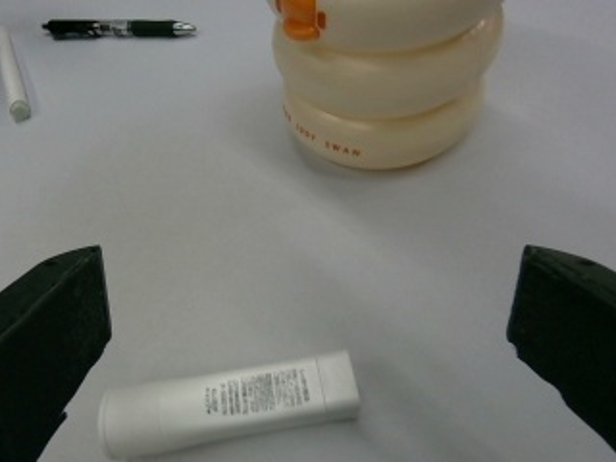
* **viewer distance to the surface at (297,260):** 19.1 cm
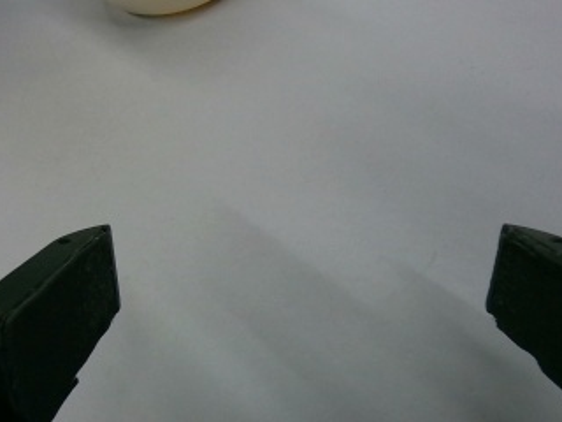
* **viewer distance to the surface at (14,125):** 18.5 cm
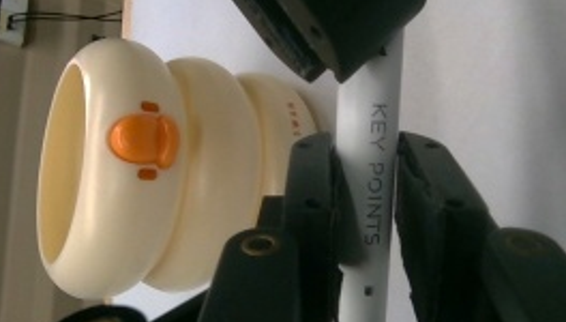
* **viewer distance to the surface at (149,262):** 17.0 cm
